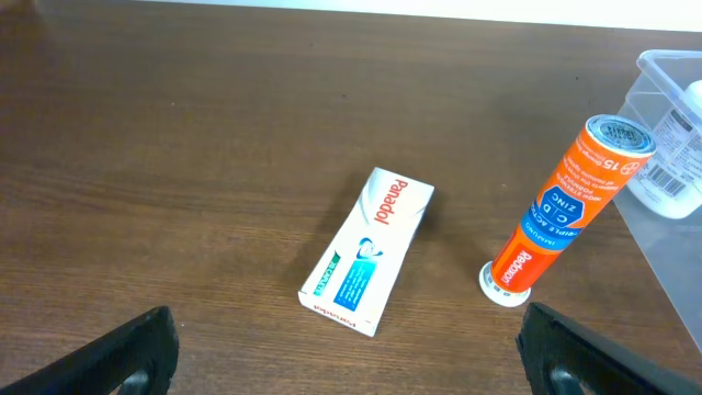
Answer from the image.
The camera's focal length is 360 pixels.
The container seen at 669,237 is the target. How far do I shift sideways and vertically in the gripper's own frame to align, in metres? right 0.225m, then down 0.063m
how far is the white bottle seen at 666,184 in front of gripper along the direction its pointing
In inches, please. 6.4in
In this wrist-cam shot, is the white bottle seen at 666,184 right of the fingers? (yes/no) yes
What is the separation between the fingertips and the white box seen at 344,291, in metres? 0.121m
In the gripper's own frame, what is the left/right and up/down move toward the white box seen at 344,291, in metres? left 0.004m, then down 0.072m
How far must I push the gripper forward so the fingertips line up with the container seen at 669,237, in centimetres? 14.2cm
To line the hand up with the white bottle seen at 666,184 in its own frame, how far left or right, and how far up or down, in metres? right 0.228m, then down 0.031m
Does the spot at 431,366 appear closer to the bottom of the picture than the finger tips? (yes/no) yes
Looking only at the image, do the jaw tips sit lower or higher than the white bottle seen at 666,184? lower
